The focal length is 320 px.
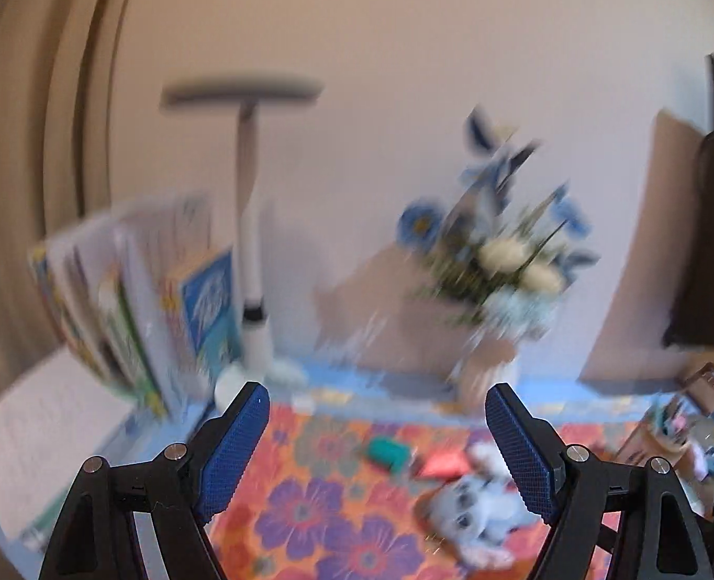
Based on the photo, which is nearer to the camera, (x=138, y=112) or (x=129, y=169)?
(x=138, y=112)

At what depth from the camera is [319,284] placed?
20.06 inches

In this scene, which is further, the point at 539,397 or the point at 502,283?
the point at 539,397

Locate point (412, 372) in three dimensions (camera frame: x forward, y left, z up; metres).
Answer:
(0.559, -0.100, -0.148)

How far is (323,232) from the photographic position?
18.59 inches

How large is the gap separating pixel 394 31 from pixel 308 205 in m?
0.288

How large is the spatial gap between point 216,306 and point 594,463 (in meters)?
0.505

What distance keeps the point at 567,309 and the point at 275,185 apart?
520mm

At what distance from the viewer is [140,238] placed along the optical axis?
1.046 feet

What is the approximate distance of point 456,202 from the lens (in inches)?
16.82

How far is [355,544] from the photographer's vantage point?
0.267 meters

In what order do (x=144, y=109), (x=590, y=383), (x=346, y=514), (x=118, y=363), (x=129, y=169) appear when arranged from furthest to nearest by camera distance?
(x=590, y=383) > (x=129, y=169) > (x=144, y=109) > (x=118, y=363) > (x=346, y=514)

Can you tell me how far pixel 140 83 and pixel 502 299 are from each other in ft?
2.231

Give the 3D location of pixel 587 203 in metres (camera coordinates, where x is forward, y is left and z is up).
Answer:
(0.391, -0.354, 0.137)

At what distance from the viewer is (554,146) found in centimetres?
36.7

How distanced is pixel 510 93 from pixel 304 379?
53.8 centimetres

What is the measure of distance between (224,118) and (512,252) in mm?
445

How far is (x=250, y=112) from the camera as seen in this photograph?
1.124 feet

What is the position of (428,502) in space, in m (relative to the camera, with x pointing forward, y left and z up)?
(0.317, -0.083, -0.255)

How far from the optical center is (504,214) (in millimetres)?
420

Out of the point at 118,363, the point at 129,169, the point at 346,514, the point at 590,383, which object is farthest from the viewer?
the point at 590,383

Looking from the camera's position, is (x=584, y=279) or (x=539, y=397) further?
(x=539, y=397)

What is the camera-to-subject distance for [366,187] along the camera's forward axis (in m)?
0.436
